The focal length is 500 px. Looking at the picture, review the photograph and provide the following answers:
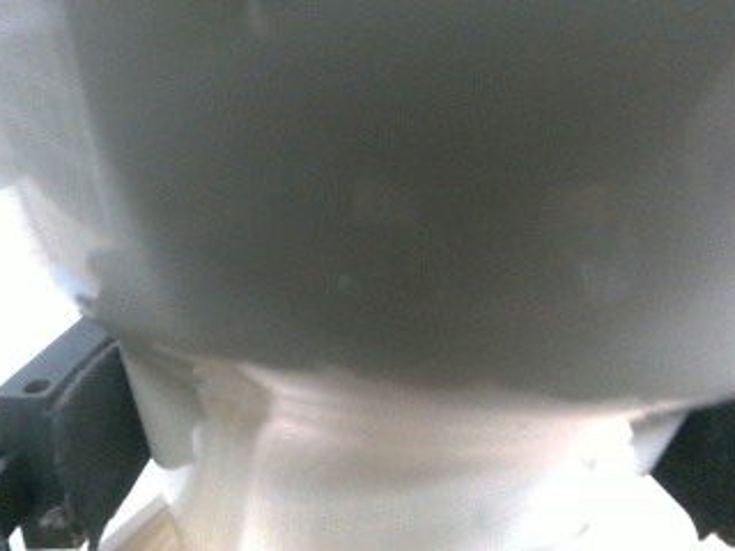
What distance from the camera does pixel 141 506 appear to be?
0.678 ft

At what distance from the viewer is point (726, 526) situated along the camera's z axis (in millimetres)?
72

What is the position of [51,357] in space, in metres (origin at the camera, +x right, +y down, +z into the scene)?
(-0.046, 0.012, 0.070)

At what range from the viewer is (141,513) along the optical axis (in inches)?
8.07

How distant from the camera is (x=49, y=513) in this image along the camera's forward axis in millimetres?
64

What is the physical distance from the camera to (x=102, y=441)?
70 mm

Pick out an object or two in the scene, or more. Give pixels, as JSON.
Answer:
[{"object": "cup", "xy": [419, 230]}]

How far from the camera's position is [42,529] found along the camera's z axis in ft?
0.215

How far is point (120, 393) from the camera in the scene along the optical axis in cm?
7.4

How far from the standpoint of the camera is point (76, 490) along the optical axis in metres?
0.065
